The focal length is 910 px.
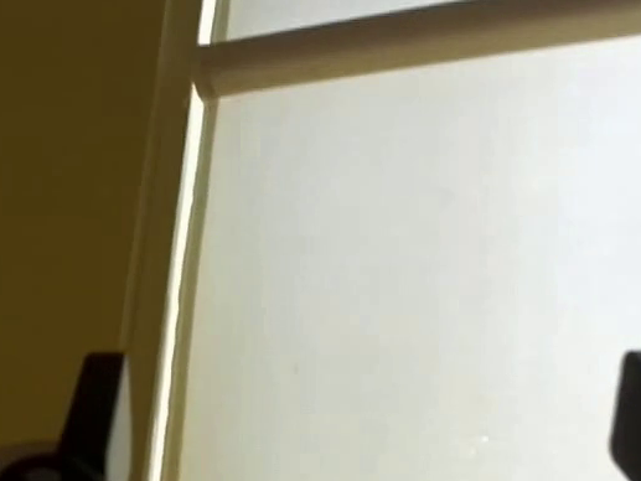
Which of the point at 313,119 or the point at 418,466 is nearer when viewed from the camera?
the point at 418,466

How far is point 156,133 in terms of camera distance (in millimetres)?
392

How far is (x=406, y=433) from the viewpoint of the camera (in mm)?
331

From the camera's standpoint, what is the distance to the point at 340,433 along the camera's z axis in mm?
338

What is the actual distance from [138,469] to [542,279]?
16.7cm

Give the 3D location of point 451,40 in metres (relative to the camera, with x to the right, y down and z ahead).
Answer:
(0.049, -0.077, 0.363)

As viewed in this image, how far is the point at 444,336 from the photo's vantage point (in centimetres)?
33.9

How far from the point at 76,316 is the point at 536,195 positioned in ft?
0.617

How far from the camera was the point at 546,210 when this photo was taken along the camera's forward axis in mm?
349

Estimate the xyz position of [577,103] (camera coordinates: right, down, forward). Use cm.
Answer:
(9.6, -5.2, 36.5)

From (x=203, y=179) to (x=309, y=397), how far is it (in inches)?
4.21

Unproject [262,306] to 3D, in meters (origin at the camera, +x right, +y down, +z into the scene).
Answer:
(-0.024, 0.027, 0.365)

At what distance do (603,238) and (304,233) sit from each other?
111 mm

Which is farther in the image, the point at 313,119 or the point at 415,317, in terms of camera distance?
the point at 313,119

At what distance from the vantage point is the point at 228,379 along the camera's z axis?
14.15 inches

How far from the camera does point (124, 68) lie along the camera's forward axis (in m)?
0.406

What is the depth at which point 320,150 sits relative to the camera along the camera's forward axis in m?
0.382

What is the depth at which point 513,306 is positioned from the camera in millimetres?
336

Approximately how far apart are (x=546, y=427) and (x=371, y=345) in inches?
2.66

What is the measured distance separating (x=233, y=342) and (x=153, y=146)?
94mm
